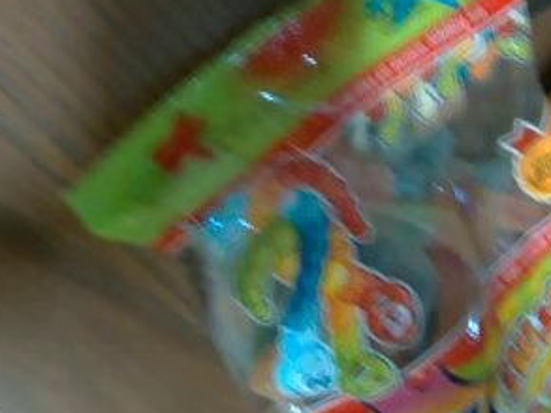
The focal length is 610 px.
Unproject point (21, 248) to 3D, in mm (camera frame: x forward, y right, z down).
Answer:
(151, -63, 11)

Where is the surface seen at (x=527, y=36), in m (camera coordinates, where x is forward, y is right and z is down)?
(0.181, 0.074, -0.050)

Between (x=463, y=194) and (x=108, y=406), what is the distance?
0.400 ft

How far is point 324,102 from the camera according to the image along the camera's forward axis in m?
0.168

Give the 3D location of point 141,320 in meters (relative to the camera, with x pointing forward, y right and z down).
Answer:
(0.165, -0.036, 0.031)

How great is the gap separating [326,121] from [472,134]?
0.164 feet

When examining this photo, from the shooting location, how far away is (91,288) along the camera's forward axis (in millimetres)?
159

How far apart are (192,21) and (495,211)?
109 millimetres

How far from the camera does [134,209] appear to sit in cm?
13.6

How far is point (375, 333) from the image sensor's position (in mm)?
164

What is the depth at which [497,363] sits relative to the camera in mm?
177

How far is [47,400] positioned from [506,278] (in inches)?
5.48

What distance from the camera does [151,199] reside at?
0.450ft

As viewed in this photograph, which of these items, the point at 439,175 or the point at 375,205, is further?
the point at 439,175

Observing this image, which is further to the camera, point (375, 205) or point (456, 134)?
point (456, 134)

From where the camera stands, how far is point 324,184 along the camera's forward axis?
15.6cm

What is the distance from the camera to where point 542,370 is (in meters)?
0.188

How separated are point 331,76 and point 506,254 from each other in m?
0.081

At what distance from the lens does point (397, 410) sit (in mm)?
168

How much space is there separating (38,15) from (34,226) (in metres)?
0.052
